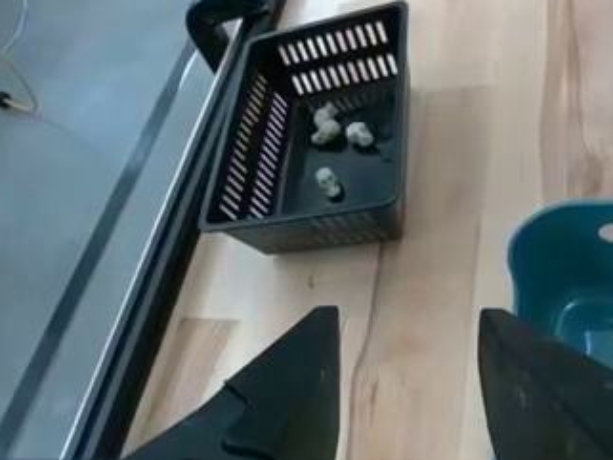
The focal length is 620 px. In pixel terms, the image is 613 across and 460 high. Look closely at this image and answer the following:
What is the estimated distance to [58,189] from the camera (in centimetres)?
200.2

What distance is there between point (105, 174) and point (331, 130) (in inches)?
65.80

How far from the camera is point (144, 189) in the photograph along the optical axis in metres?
1.83

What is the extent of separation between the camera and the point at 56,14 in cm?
273.1

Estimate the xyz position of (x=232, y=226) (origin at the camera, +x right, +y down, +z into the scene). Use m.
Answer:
(-0.038, -0.002, 0.327)

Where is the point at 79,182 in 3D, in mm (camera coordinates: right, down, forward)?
(-701, -149, 1981)

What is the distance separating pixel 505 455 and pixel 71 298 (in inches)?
68.49

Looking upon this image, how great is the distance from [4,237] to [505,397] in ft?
6.94

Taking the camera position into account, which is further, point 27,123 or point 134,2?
point 134,2

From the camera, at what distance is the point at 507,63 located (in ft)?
1.25

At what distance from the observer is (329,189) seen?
374 mm

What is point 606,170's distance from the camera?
0.31 meters

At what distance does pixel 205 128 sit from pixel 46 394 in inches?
51.94

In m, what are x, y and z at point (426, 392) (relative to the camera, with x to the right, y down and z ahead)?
(0.057, 0.077, 0.289)

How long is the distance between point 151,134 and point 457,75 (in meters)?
1.68

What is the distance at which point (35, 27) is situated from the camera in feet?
9.00

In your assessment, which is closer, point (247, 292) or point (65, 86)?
point (247, 292)

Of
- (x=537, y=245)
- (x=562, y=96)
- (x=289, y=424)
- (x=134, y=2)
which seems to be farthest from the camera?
(x=134, y=2)

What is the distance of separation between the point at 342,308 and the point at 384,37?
0.576 ft

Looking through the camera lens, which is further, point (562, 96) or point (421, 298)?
point (562, 96)

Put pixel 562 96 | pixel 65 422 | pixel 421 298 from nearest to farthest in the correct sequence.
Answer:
pixel 421 298
pixel 562 96
pixel 65 422

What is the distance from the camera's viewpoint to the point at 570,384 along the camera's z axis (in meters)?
0.07

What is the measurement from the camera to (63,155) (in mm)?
2100
